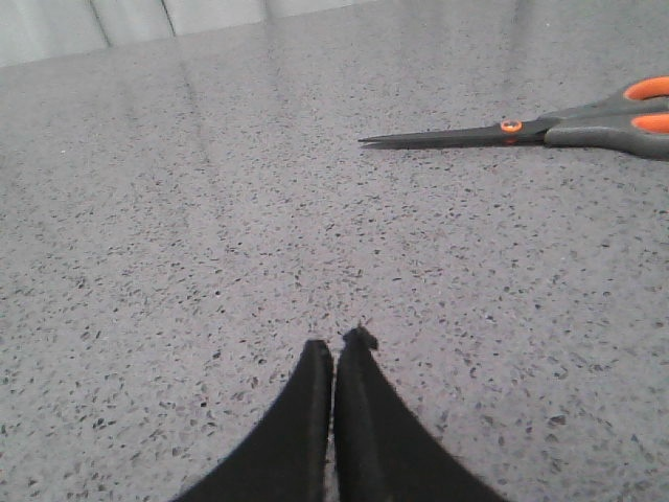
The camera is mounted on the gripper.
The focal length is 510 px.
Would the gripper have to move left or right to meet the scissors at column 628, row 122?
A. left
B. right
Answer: B.
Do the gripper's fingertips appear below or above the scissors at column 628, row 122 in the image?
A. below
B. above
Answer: A.
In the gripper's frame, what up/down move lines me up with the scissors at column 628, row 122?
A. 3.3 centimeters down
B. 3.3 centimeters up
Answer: B.
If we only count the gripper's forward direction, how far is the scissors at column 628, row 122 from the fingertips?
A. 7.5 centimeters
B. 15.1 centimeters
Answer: B.
